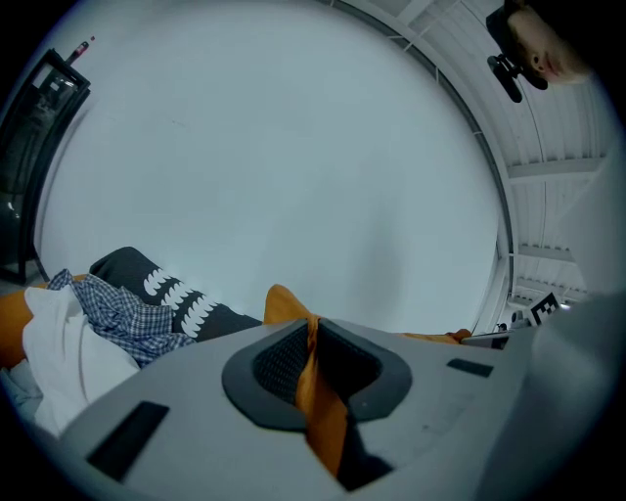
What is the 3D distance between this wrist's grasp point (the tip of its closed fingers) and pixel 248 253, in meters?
0.306

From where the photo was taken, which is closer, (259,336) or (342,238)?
(259,336)

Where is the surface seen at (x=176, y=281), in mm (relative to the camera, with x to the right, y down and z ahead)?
(-338, 83, 286)

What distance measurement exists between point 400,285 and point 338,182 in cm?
44.8

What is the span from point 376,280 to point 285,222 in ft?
1.174

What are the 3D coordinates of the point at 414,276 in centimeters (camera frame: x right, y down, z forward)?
(43.0, 11.9, 54.3)

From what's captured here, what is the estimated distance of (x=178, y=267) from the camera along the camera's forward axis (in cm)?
30.7

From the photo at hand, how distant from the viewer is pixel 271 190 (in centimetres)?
36.7

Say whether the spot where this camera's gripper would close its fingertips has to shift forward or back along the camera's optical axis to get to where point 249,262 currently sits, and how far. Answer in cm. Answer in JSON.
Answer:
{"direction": "forward", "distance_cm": 25.3}

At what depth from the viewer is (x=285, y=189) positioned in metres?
0.377

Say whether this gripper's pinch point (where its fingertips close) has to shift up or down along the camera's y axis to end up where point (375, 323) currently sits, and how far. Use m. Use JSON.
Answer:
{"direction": "down", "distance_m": 0.230}

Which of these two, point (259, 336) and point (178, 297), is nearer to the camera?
point (259, 336)

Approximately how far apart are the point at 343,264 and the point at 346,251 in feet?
0.131

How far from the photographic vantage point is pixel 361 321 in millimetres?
474

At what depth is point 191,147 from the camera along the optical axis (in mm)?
291

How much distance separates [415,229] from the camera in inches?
20.86

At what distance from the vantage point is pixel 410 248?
0.526 metres

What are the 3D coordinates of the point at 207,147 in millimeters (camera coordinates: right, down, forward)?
(-286, -277, 306)

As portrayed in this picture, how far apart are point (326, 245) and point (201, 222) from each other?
343 mm

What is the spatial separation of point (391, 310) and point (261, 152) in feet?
2.308

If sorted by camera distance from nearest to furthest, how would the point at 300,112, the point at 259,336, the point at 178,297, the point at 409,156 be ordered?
1. the point at 259,336
2. the point at 178,297
3. the point at 300,112
4. the point at 409,156

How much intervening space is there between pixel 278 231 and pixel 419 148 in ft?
2.455

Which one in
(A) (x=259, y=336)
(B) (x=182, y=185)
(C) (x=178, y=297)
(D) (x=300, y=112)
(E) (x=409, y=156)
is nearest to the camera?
(A) (x=259, y=336)

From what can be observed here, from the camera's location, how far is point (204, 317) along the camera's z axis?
0.275 meters

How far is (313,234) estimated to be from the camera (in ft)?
1.337

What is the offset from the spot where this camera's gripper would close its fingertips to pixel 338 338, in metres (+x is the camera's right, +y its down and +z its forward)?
(0.009, 0.003, -0.027)

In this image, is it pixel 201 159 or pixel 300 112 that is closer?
pixel 201 159
